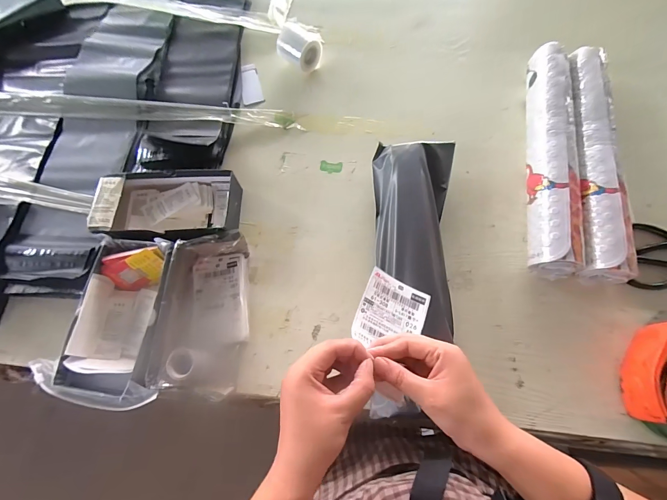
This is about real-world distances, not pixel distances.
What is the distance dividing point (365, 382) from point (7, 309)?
0.63 meters

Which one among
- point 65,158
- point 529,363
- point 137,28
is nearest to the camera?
point 529,363

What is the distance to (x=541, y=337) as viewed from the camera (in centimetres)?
46.1

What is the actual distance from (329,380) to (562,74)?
61.4 cm

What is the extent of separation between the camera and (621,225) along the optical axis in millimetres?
444

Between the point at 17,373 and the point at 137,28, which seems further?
the point at 137,28

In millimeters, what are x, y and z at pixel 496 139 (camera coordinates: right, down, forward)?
(291, -197, 571)

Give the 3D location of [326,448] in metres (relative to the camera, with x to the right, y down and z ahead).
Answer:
(-0.005, 0.164, 0.263)

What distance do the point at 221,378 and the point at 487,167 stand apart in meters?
0.55

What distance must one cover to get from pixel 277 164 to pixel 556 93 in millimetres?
483

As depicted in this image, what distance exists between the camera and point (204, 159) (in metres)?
0.56

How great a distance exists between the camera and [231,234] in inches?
19.44

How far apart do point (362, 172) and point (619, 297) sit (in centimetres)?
43.5

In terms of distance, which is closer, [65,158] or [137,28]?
[65,158]

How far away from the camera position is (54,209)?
22.31 inches

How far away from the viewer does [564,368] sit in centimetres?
44.3

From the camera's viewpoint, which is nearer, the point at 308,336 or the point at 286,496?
the point at 286,496

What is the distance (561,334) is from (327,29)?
2.437 ft

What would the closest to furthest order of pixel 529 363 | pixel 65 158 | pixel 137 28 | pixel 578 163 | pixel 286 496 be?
pixel 286 496
pixel 529 363
pixel 578 163
pixel 65 158
pixel 137 28

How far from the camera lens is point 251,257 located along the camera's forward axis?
52.7cm

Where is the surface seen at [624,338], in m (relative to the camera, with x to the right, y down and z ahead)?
(0.408, 0.124, 0.448)

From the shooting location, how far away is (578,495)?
24.8 centimetres

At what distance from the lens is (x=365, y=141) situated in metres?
0.59
